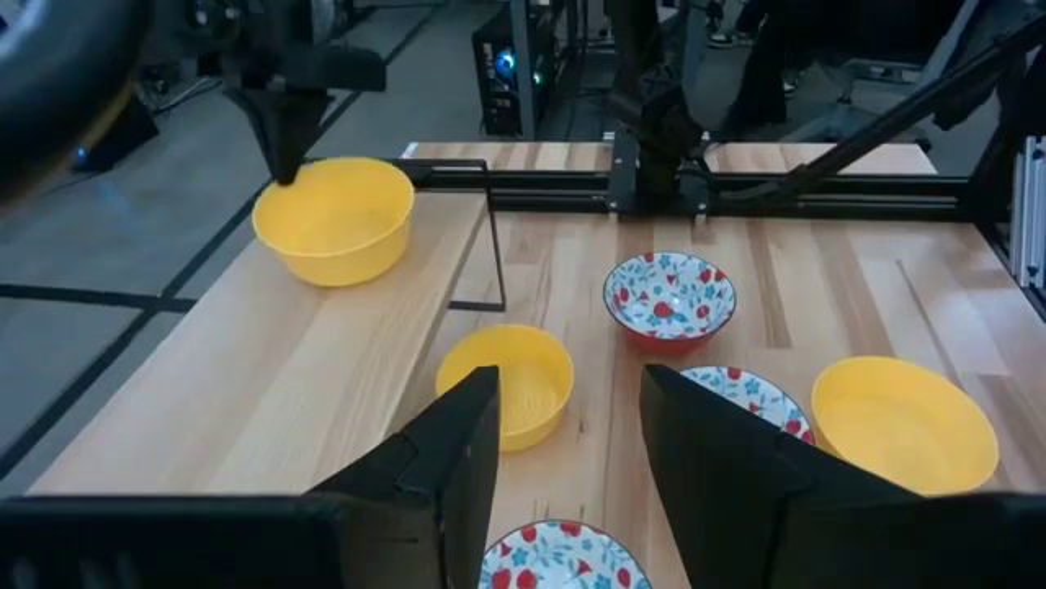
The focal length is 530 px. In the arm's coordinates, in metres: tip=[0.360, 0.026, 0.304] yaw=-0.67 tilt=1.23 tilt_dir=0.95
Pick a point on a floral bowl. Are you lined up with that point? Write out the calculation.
Floral bowl: at (739, 385)
Where the gripper would land if lowered vertically: below the image
Error right in the image ≈ 0.124 m
Error up in the image ≈ 0.211 m
Image right, in the arm's axes = (cos(yaw), sin(yaw)) = (cos(-0.67), sin(-0.67)) = (0.784, -0.621)
Image up, in the arm's axes = (-sin(yaw), cos(yaw)) = (0.621, 0.784)
Move = error right · image right + error up · image up = 0.124 · (0.784, -0.621) + 0.211 · (0.621, 0.784) = (0.228, 0.088) m
New position = tip + move = (0.360, 0.026) + (0.228, 0.088) = (0.588, 0.114) m
Distance to move = √(0.228² + 0.088²) = 0.244 m
Lined up (within 0.02 m)? 0.244 ≥ 0.02, so no
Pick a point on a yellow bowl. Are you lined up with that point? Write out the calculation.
Yellow bowl: at (332, 220)
Where the gripper would land if lowered vertically: below the image
Error right in the image ≈ -0.188 m
Error up in the image ≈ 0.300 m
Image right, in the arm's axes = (cos(yaw), sin(yaw)) = (cos(-0.67), sin(-0.67)) = (0.784, -0.621)
Image up, in the arm's axes = (-sin(yaw), cos(yaw)) = (0.621, 0.784)
Move = error right · image right + error up · image up = -0.188 · (0.784, -0.621) + 0.300 · (0.621, 0.784) = (0.039, 0.352) m
New position = tip + move = (0.360, 0.026) + (0.039, 0.352) = (0.399, 0.378) m
Distance to move = √(0.039² + 0.352²) = 0.354 m
Lined up (within 0.02 m)? 0.354 ≥ 0.02, so no
